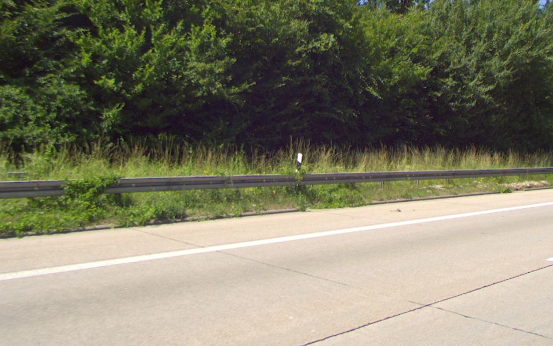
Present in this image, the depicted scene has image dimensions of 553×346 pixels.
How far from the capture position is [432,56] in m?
24.4

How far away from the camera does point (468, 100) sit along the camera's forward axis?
87.0 feet

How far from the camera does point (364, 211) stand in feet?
43.2

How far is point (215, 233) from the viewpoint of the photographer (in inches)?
382

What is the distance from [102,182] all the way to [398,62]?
16.1 m

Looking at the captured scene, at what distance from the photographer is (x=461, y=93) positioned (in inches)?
1005

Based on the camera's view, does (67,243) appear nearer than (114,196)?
Yes

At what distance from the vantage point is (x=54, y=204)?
10.5 m

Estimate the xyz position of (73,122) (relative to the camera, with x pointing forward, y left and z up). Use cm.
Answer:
(1574, 593, 143)

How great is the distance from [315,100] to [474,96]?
1023cm

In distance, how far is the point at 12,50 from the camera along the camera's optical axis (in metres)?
16.0

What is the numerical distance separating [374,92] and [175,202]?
37.7 ft

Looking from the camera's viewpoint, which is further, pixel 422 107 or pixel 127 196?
pixel 422 107

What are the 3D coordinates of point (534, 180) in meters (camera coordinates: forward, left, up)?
(23.86, -11.70, -0.33)

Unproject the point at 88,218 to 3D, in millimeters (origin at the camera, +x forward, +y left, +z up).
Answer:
(10483, 3631, -848)

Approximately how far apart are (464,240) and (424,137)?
57.7 feet

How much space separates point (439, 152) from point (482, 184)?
2.98m

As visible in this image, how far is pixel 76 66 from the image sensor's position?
53.1 feet

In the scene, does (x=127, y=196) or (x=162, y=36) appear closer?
(x=127, y=196)

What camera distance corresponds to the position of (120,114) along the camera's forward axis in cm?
1692

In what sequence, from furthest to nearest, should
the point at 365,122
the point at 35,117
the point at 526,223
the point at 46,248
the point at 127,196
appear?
the point at 365,122
the point at 35,117
the point at 127,196
the point at 526,223
the point at 46,248

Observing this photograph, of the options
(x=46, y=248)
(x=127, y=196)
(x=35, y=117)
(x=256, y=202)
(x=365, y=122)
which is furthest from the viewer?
(x=365, y=122)

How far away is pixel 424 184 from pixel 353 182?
158 inches
